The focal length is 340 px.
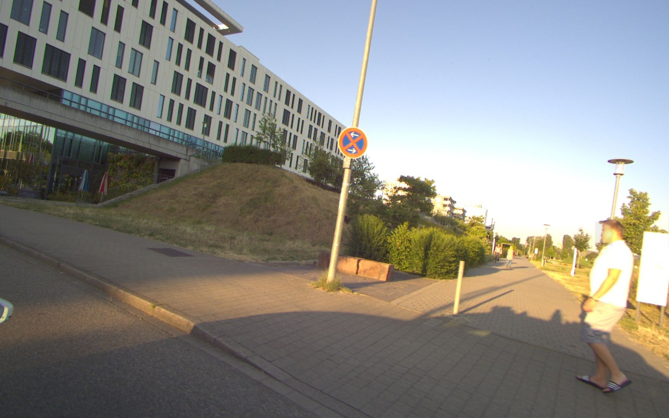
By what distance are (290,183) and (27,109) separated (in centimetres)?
1735

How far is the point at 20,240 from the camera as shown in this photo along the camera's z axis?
7471 millimetres

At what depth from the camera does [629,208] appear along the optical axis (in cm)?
2488

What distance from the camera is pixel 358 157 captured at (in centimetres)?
674

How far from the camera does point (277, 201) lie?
2322cm

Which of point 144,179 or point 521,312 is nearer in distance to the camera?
point 521,312

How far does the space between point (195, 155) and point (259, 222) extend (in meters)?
24.7

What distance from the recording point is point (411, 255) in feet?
36.3

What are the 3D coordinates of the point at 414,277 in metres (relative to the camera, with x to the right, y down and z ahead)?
(2.33, 1.69, 10.18)

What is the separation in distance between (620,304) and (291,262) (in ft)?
24.8

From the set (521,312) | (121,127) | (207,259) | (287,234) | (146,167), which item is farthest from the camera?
(146,167)

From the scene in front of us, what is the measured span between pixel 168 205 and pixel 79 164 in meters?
19.4

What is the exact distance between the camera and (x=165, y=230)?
1240cm

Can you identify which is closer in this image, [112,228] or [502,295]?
[502,295]

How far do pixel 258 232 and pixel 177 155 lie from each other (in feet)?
59.7

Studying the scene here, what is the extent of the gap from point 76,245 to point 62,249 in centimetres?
68

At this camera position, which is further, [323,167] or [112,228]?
[323,167]

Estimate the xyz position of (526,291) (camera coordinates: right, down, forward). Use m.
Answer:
(6.04, 2.24, 10.91)

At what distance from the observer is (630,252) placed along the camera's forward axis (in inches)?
139

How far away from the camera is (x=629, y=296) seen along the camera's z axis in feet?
11.6

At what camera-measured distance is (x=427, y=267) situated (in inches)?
418

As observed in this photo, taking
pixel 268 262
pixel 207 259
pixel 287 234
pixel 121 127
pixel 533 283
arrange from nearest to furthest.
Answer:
pixel 207 259
pixel 268 262
pixel 533 283
pixel 287 234
pixel 121 127

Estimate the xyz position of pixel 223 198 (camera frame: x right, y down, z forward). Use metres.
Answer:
(-7.92, -1.36, 24.24)
